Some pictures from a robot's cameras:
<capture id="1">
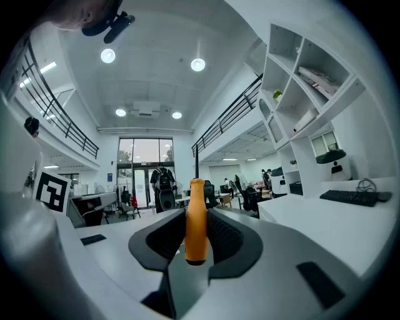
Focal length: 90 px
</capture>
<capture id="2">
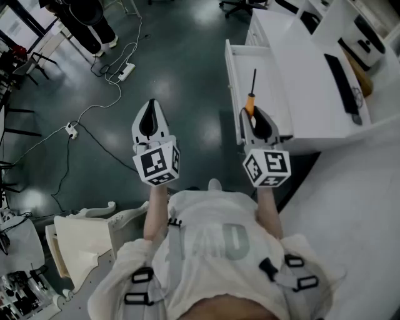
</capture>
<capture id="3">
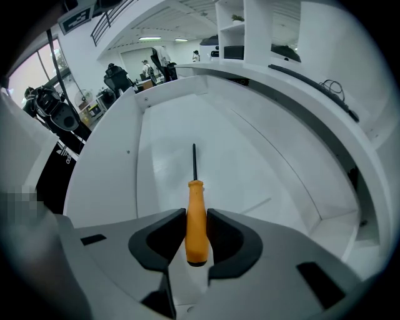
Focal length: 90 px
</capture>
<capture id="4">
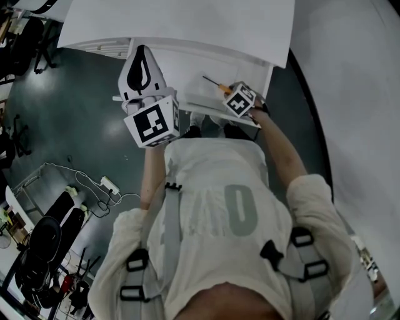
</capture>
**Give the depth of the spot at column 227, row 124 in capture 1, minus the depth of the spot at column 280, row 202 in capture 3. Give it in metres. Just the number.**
3.68

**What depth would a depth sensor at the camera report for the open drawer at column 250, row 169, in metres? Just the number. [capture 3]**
0.14

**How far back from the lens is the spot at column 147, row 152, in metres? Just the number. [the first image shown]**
5.48

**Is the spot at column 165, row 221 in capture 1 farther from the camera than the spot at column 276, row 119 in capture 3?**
No.

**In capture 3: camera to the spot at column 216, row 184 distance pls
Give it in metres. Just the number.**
0.13

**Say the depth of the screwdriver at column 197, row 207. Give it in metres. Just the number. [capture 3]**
0.11

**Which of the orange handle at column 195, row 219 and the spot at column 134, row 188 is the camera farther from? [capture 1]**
spot at column 134, row 188

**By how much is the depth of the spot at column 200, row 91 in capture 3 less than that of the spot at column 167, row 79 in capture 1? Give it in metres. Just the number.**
3.12

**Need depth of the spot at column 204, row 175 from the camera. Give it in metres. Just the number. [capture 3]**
0.14

